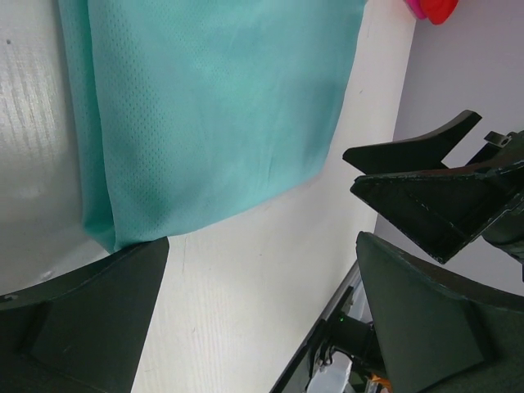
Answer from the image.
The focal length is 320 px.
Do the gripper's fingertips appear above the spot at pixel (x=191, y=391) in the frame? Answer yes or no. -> Yes.
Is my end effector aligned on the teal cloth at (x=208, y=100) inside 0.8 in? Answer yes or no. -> No
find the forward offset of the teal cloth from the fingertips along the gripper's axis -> 2.2 in along the approach axis.
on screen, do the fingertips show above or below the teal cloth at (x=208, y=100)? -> In the photo, the fingertips are below the teal cloth at (x=208, y=100).
